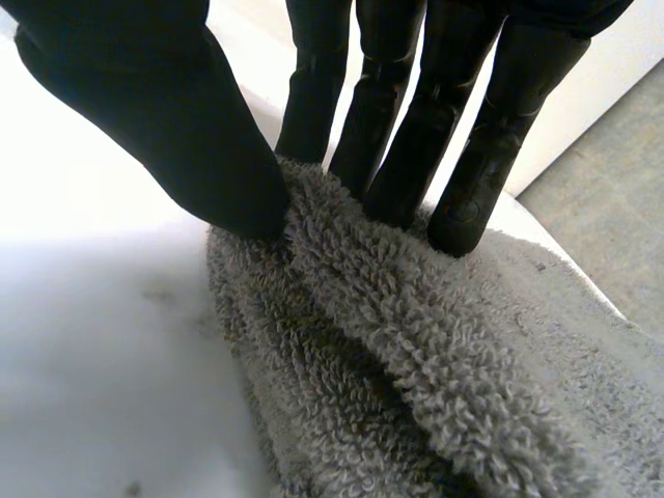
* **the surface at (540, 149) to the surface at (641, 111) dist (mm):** 167
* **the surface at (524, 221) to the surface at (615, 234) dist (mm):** 142
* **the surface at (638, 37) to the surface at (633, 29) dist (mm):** 21
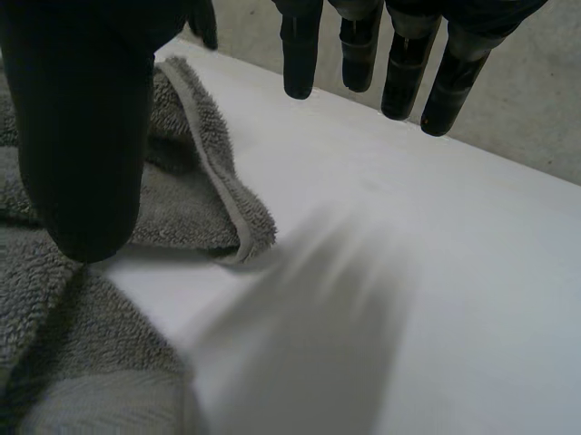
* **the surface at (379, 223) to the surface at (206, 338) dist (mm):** 231
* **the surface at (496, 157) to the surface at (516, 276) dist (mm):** 292
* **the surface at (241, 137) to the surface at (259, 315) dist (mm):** 273
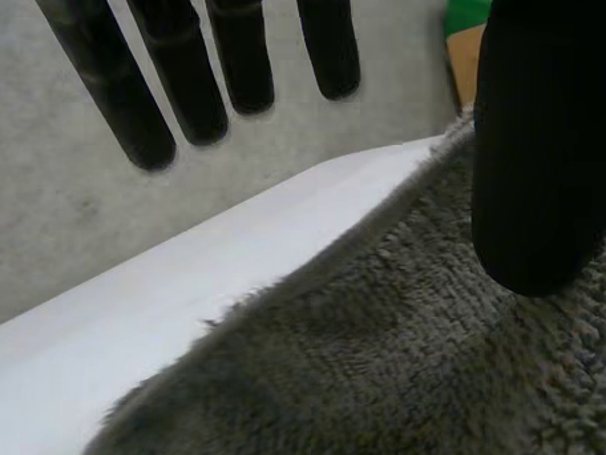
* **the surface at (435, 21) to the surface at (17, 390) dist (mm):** 1160
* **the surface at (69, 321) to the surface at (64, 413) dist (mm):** 185
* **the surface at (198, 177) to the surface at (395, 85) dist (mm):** 558
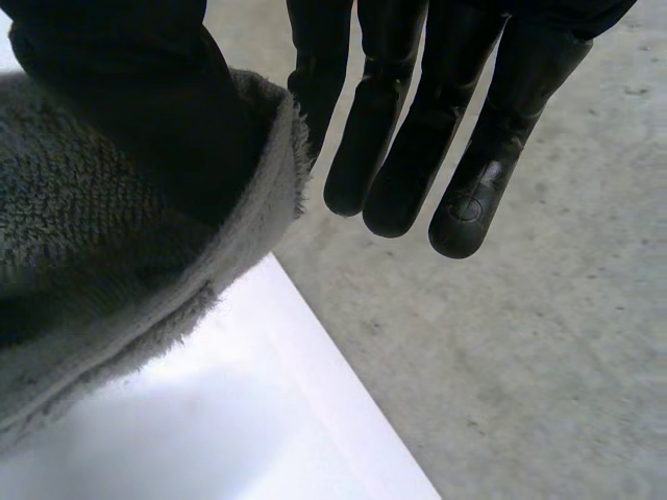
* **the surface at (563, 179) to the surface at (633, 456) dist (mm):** 375
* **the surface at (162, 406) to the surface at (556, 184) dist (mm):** 572
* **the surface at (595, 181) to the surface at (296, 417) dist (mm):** 509
